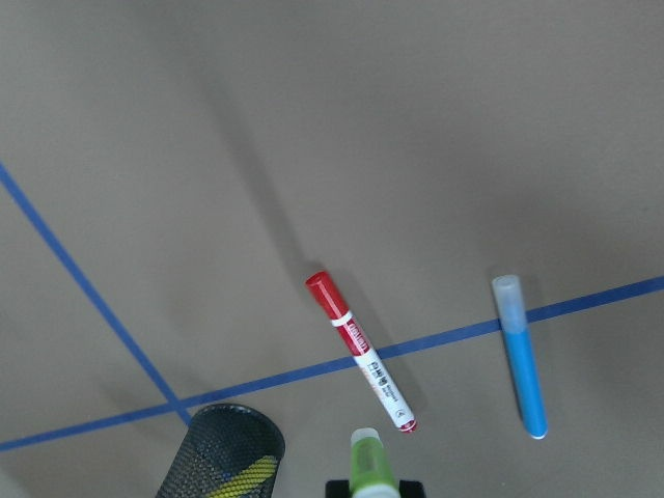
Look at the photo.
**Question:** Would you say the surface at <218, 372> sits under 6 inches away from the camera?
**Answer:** no

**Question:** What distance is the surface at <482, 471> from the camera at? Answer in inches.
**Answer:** The camera is 15.1 inches from the surface at <482, 471>.

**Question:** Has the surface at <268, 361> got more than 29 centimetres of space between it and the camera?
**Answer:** yes

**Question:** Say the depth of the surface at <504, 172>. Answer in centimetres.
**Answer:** 27.0 centimetres, roughly.

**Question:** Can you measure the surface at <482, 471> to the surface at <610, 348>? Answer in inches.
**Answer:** The distance is about 5.8 inches.

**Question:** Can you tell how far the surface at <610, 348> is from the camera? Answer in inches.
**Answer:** Close to 12.4 inches.

